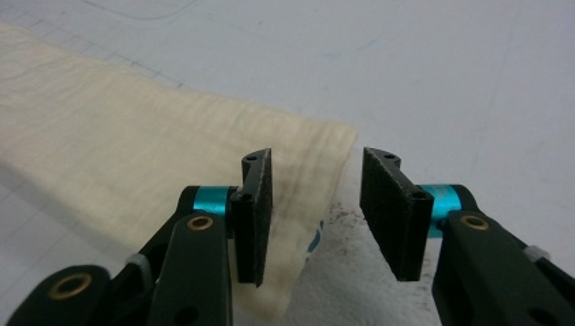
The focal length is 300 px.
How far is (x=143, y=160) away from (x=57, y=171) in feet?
0.152

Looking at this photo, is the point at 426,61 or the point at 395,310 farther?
the point at 426,61

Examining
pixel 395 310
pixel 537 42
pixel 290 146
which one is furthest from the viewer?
pixel 537 42

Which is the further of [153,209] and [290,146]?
[290,146]

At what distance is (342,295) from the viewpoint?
0.105m

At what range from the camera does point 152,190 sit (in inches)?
4.62

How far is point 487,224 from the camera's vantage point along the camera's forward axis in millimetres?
65

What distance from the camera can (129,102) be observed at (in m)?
0.160

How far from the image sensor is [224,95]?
161mm

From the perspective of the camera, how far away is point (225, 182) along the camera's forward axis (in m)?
0.120

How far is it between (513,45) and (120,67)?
238 millimetres

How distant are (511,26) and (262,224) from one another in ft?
0.692

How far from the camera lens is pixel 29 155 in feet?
0.474

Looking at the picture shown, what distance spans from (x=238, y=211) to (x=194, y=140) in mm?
75

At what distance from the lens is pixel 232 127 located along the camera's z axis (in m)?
0.141

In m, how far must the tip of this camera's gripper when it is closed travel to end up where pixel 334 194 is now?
0.019

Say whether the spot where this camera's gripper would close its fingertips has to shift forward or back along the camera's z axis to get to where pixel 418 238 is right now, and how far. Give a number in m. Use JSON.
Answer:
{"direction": "back", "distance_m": 0.042}

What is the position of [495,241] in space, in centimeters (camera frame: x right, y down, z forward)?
(4.3, 1.6, 6.0)

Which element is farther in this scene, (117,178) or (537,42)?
(537,42)

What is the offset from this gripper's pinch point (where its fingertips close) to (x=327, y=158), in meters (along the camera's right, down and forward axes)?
(0.009, -0.009, 0.021)

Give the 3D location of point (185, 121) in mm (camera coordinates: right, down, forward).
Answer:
(-50, -20, 145)

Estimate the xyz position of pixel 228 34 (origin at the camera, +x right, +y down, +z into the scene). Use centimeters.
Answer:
(-3.8, -8.4, 19.3)

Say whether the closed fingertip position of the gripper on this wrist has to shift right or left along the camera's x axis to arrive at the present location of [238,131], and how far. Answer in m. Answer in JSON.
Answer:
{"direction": "left", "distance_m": 0.032}

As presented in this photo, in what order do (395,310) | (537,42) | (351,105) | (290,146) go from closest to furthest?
1. (395,310)
2. (290,146)
3. (351,105)
4. (537,42)

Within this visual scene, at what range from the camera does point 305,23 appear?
196 millimetres

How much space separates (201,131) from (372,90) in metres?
0.093

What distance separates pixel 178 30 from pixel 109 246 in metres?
0.146
